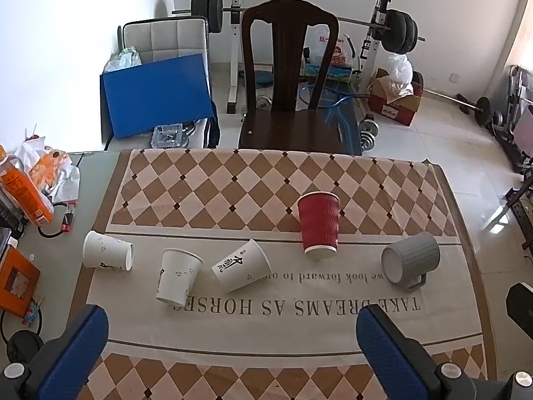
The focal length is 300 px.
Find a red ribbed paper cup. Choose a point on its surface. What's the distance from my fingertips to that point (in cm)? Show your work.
Where the fingertips would meet: pixel (229, 296), depth ≈ 13.1 cm
Red ribbed paper cup: pixel (318, 225), depth ≈ 54.8 cm
Ahead = object depth − fingertip depth = 54.8 − 13.1 = 41.7 cm
Right of the fingertips ≈ 16.5 cm
Down from the fingertips ≈ -2.1 cm
Distance = √(ahead² + right² + down²) = √(41.7² + 16.5² + (-2.1)²) = 44.9 cm
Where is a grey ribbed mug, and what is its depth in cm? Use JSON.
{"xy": [410, 260], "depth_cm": 48.9}
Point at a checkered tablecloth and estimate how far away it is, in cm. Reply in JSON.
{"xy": [228, 396], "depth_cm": 44.0}
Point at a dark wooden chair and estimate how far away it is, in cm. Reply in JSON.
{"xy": [290, 81], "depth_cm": 126.4}
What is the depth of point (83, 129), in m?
1.009
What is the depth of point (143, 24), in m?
1.135
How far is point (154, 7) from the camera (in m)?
1.536
